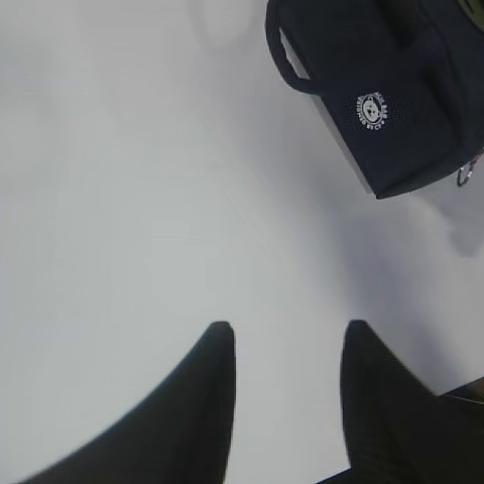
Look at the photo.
Does the white logo at pixel [373, 110] lie closer than 72 centimetres to the tips of the claw? Return a boolean. True
